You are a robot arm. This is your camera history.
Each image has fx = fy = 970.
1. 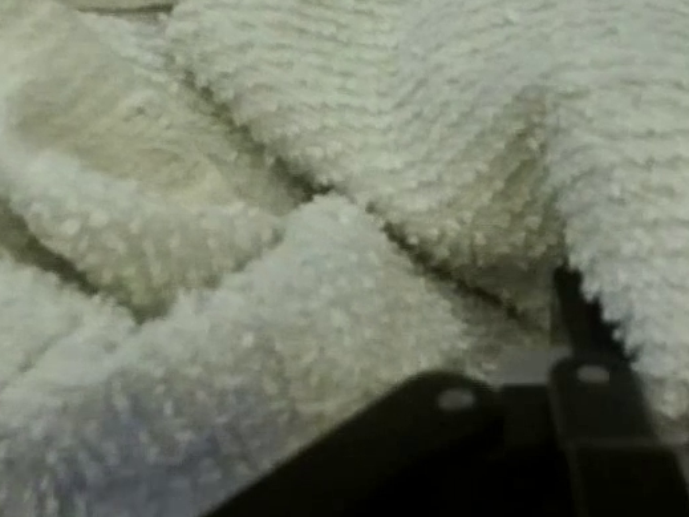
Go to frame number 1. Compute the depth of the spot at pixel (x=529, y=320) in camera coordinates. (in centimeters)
The depth is 15.7 cm.
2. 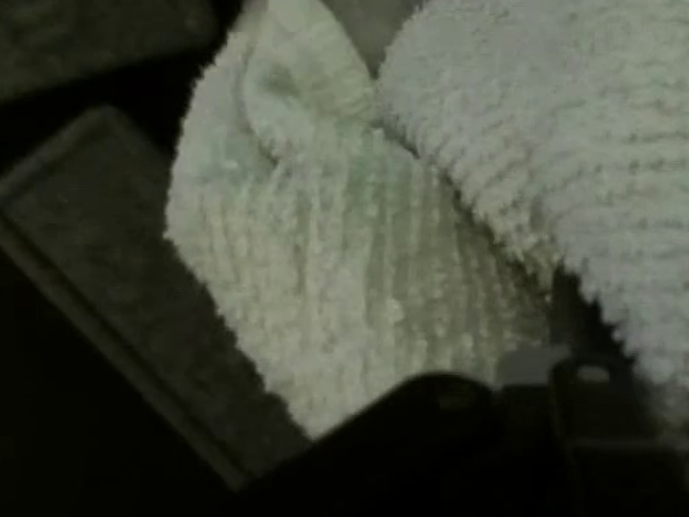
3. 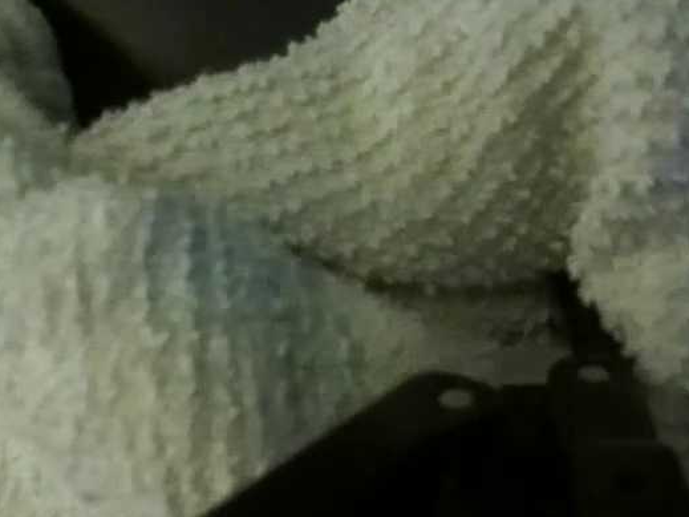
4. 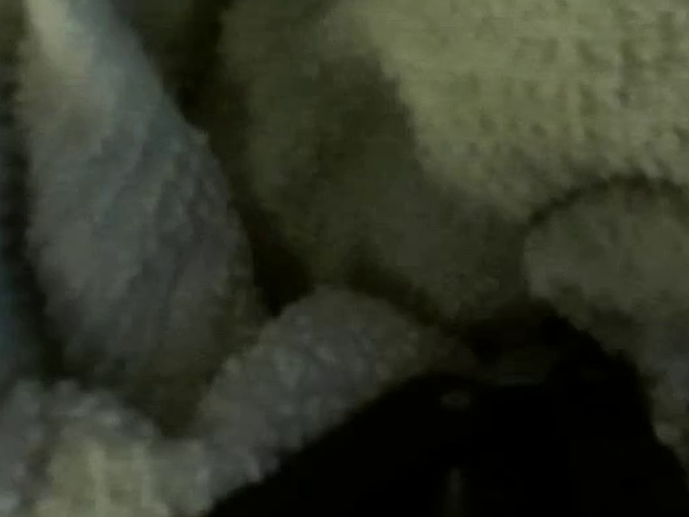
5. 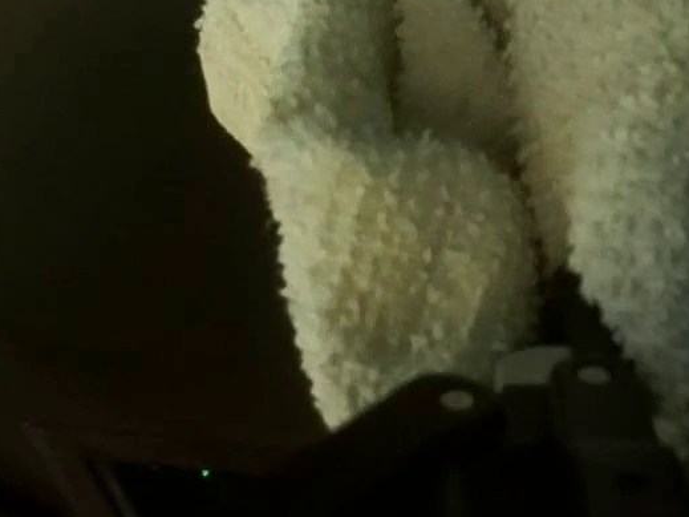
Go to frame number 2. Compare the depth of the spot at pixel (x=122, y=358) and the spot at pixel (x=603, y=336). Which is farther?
The spot at pixel (x=122, y=358) is the farther one.
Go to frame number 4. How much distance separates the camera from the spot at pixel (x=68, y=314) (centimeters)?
Roughly 13.4 cm from the viewpoint.
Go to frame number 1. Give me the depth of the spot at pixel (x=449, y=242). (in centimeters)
The spot at pixel (x=449, y=242) sits about 15.1 cm away.
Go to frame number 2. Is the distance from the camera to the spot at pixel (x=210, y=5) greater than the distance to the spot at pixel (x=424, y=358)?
yep
